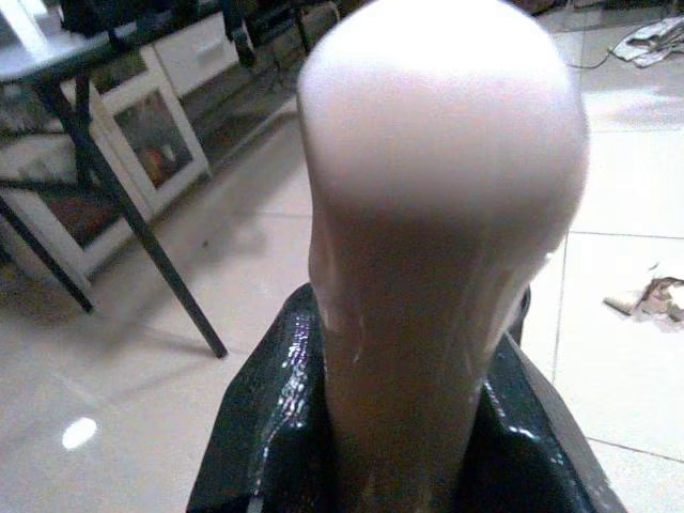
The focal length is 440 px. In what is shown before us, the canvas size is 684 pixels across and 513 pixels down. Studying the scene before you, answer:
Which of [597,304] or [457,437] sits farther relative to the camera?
[597,304]

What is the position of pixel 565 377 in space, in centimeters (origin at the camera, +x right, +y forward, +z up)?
(38.9, 77.1, -21.4)

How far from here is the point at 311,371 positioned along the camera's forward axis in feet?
0.195

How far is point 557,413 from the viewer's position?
6.1cm

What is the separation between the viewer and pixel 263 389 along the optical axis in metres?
0.062

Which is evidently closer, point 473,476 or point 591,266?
point 473,476

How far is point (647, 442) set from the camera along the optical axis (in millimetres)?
668

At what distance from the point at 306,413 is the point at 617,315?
3.097 ft

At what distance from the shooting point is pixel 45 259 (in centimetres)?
114.9

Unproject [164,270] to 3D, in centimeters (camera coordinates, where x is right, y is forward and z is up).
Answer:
(-34.8, 83.5, -2.7)

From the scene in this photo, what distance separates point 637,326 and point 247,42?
35.33 inches

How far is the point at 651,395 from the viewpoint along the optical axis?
2.350ft

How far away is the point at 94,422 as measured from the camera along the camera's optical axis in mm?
932

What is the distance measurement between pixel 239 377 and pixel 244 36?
0.854m

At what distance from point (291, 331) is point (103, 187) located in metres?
0.807

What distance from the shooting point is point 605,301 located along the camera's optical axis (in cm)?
86.2

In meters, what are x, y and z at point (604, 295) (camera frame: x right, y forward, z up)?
(0.519, 0.874, -0.078)

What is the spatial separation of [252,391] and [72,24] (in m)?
0.916

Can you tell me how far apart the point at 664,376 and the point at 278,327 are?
34.61 inches

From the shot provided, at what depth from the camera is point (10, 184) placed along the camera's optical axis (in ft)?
2.992

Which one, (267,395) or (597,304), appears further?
(597,304)
